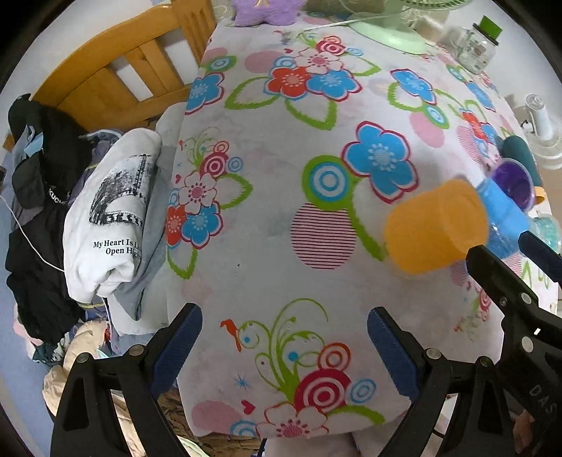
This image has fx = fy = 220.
Prompt: whats closer to the camera point column 228, row 327 or the folded white shirt @ column 115, row 214
Response: Point column 228, row 327 is closest.

Prompt: Compute the depth of point column 322, row 160 in camera coordinates.
Response: I'd say 7.7 inches.

Prompt: point column 171, row 359 further from lens than point column 353, row 264
Yes or no?
Response: no

Prompt: which one is more distant point column 462, row 187 or point column 352, row 229
Response: Point column 352, row 229, it's more distant.

